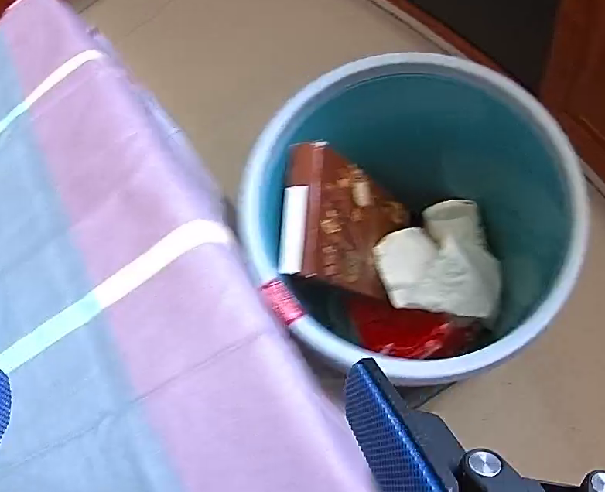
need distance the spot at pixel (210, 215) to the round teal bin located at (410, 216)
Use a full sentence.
The estimated distance from the round teal bin located at (410, 216) to the spot at pixel (210, 215) is 25.9 centimeters.
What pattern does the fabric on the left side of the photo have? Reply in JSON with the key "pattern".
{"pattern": "striped"}
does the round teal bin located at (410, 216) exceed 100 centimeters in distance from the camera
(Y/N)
N
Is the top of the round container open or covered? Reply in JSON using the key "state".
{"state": "open"}
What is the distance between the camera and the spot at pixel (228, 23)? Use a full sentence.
The spot at pixel (228, 23) has a depth from the camera of 100.8 centimeters.
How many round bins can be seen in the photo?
Just one
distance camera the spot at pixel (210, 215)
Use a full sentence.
The image puts the spot at pixel (210, 215) at a depth of 26.7 centimeters.
